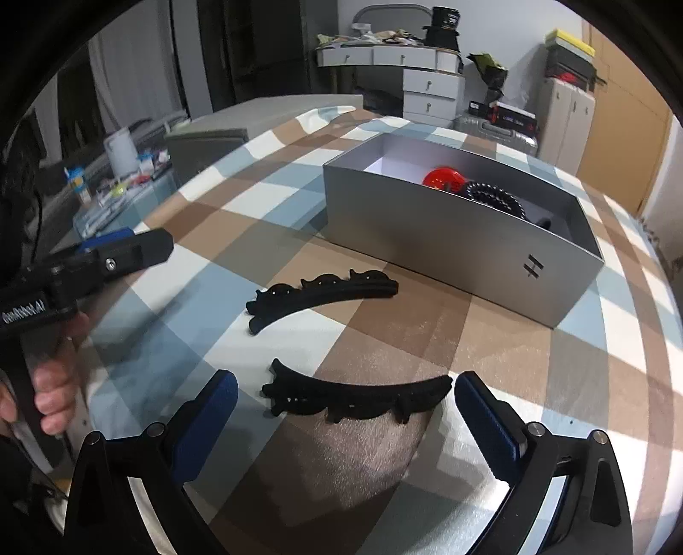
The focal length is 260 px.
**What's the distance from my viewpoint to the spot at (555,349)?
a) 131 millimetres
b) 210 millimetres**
a) 131 millimetres

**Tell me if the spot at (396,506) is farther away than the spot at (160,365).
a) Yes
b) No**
b) No

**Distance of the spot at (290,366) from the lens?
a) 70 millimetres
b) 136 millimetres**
b) 136 millimetres

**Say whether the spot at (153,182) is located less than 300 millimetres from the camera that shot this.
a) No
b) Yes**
a) No

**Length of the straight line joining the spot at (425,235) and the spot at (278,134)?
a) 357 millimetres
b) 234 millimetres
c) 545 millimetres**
a) 357 millimetres

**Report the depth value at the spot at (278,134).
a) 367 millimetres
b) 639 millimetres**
a) 367 millimetres

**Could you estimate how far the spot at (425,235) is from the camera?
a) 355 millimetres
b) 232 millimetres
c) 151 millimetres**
c) 151 millimetres

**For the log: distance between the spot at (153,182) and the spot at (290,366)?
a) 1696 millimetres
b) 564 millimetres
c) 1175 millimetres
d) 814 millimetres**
d) 814 millimetres

